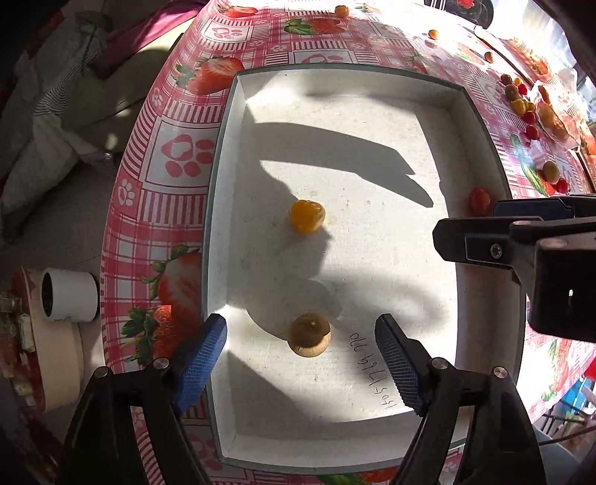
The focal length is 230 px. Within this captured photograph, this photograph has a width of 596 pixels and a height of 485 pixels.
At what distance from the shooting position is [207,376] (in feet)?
0.281

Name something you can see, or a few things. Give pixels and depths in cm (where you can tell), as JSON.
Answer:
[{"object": "white cylinder", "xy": [70, 297]}, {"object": "brown-green tomato", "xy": [310, 335], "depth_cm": 11.8}]

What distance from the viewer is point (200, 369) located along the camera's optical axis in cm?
8.0

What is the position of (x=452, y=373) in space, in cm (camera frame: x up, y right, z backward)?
(-4.3, 5.6, -6.2)

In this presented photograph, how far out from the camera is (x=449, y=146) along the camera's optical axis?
158 millimetres

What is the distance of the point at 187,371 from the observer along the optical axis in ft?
0.227

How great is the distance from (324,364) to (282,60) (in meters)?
0.300

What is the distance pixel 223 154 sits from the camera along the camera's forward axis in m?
0.140

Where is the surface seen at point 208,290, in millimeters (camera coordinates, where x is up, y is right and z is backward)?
(-20, -51, -120)

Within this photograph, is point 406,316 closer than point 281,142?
Yes

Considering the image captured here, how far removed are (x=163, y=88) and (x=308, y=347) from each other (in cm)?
24.2

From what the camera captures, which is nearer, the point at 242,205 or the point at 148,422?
the point at 148,422

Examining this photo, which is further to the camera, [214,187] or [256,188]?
[256,188]

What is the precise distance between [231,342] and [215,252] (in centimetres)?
6.2

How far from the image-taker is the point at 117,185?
0.108m

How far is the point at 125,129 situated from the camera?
0.600m

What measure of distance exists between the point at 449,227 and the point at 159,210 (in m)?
0.183

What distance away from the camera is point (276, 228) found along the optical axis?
154mm
